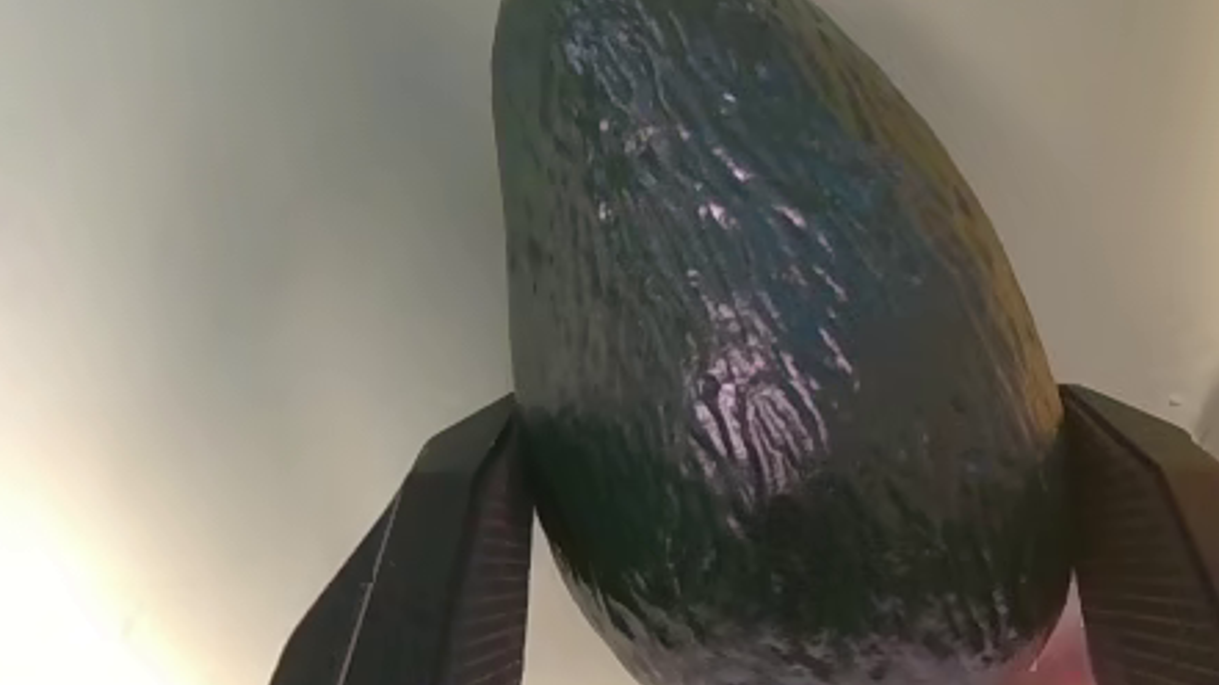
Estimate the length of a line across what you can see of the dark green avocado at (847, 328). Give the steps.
Real size: about 5.8 cm
Edges: (512, 354), (1030, 315)
Size in the image = sqrt((1030 - 512)^2 + (354 - 315)^2) = 519 px
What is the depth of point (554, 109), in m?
0.114
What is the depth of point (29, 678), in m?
0.135
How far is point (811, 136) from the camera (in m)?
0.110
